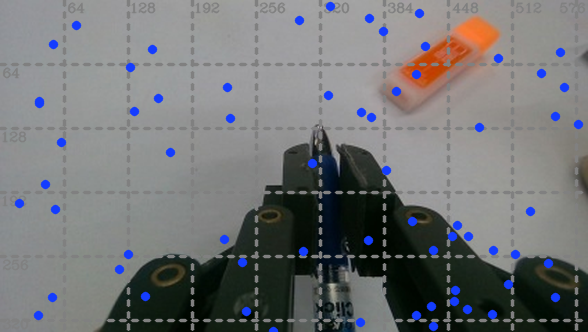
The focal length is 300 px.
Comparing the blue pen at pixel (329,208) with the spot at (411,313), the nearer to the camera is the spot at (411,313).
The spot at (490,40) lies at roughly 21.5 cm from the camera.
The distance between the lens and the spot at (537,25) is 28.4 cm.
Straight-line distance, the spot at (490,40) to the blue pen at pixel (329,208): 20.6 cm.
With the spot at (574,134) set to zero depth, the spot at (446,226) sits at -13.1 cm.
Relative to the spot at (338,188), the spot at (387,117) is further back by 7.7 cm.
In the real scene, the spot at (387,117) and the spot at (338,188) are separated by 9.4 cm, point to point.
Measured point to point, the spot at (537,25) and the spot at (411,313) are 34.3 cm apart.
